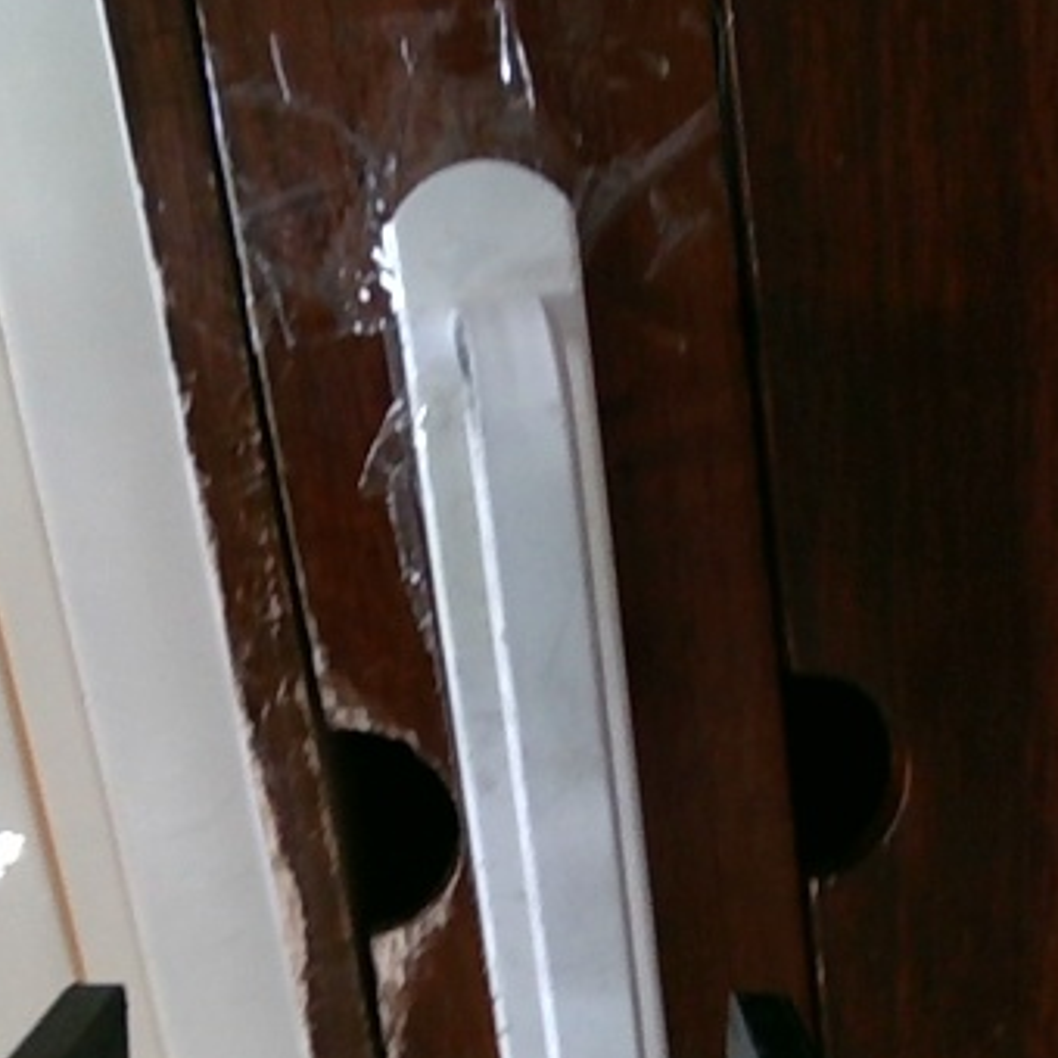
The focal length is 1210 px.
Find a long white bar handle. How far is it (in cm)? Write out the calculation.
Pixel: (483, 278)
Opposite edges: (455, 742), (628, 723)
Apparent span = √((628 - 455)² + (742 - 723)²) = 174 px
True span ≈ 3.0 cm
Distance from the camera = focal length × true span / apparent span = 1210 × 3.0 / 174 = 20.9 cm
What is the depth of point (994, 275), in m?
0.207
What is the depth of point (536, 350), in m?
0.181
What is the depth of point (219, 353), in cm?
19.9
